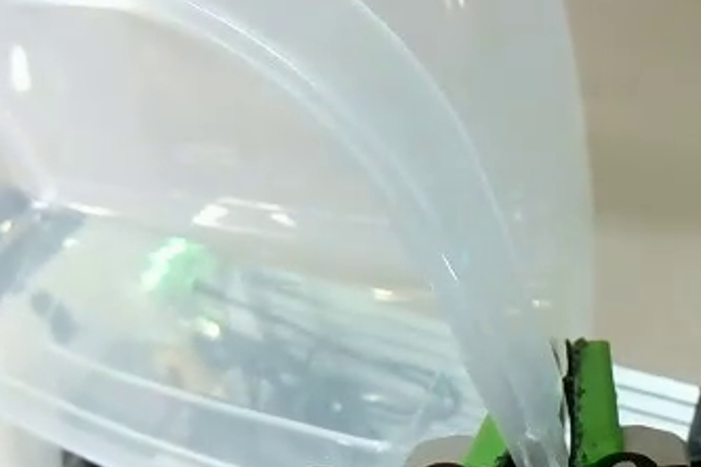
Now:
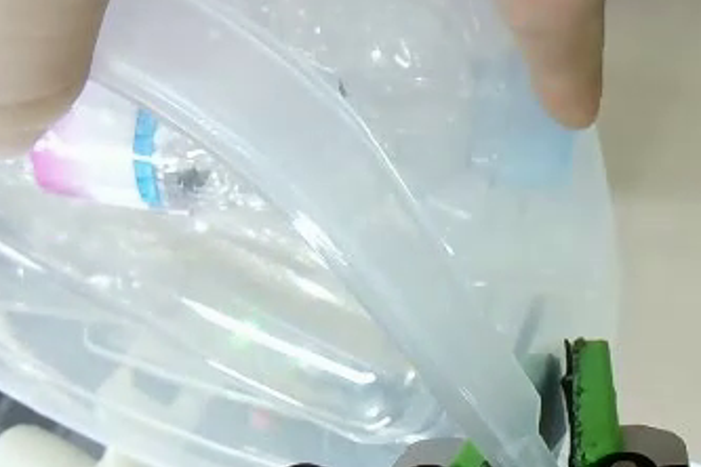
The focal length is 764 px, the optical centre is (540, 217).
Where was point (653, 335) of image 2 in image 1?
[592, 178]
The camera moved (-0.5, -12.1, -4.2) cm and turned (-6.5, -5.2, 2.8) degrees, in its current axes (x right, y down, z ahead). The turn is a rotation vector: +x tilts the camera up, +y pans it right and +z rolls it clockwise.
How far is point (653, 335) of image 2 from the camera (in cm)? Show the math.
Match in image 1: (592, 178)
Lens distortion: small
With the camera's turn undone = (592, 178) rotated by (6.5, 5.2, -2.8) degrees = (659, 85)
Shift in y = 85 - 335 = -250 px
Pixels from centre = 85 - 217 = -132 px
Depth = (focal length * move down - pixels from centre * move ahead) / shift = (764 * (-12.1) - (-132) * (-4.2)) / (-250) = (-9244.4 - 554.4) / (-250) = -9798.8 / (-250) = 39.2 cm
